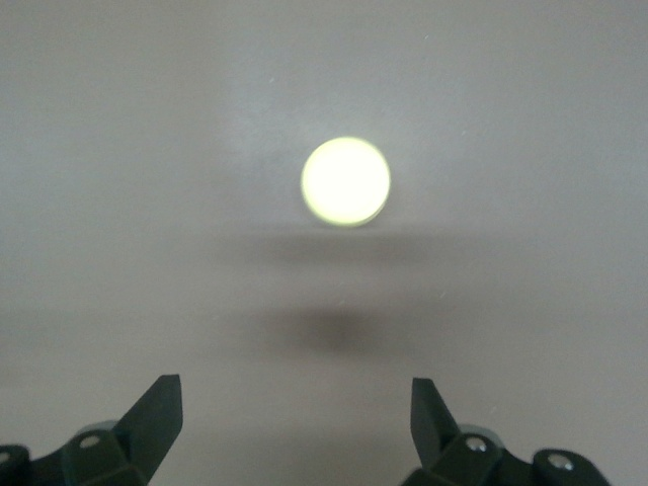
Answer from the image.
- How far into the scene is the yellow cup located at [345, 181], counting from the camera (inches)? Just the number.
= 10.0
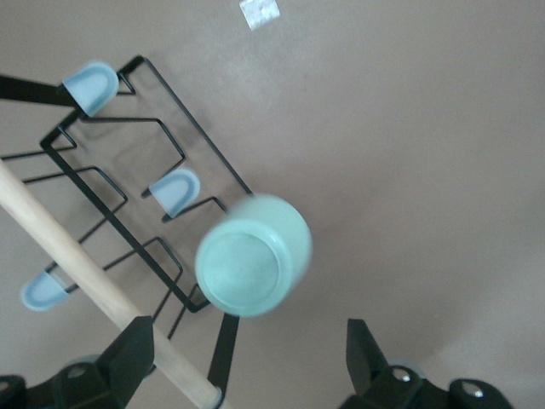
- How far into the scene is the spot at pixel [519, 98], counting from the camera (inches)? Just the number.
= 12.2
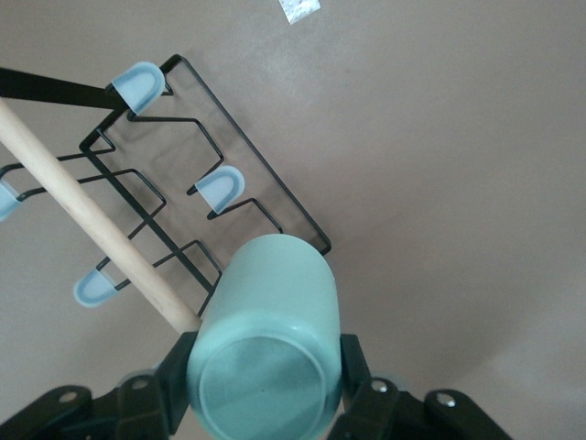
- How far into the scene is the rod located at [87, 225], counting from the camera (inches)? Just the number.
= 6.8
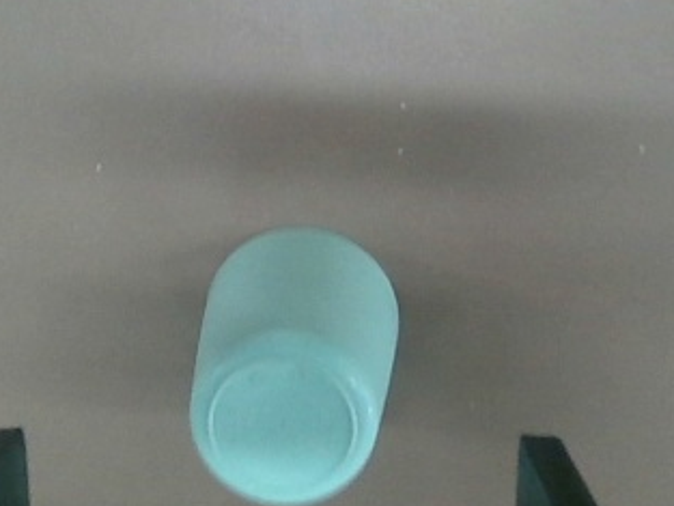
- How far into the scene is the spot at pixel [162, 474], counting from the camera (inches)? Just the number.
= 13.8
